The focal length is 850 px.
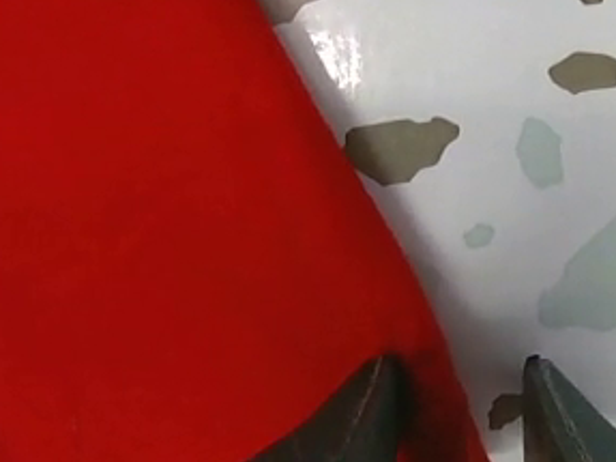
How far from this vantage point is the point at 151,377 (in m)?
0.166

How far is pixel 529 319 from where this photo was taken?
0.464ft

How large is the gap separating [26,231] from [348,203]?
5.8cm

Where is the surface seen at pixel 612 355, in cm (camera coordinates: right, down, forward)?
(5.3, 2.2, 14.0)

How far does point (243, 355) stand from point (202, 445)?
2.5cm

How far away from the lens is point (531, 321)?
5.57 inches

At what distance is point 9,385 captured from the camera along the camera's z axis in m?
0.176

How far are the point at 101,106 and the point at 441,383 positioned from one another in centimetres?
7.2

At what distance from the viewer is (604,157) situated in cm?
12.5

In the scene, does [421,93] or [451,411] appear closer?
[421,93]

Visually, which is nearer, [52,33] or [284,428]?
[52,33]

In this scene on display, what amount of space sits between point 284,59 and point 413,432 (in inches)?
2.73

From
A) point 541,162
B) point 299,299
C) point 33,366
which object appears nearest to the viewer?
point 541,162

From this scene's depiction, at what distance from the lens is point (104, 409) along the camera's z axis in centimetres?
17.3

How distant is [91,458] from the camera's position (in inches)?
7.08

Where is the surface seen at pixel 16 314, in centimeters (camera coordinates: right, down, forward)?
(-5.3, 1.6, 16.7)

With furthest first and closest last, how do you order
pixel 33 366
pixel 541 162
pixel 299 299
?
1. pixel 33 366
2. pixel 299 299
3. pixel 541 162

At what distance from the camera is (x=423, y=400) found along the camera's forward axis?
5.87 inches

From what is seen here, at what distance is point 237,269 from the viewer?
150mm

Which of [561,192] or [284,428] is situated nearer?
[561,192]

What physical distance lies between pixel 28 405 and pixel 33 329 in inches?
0.73

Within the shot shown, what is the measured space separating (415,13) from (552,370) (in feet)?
0.193

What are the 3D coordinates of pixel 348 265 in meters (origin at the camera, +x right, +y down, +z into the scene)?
(0.007, 0.006, 0.142)
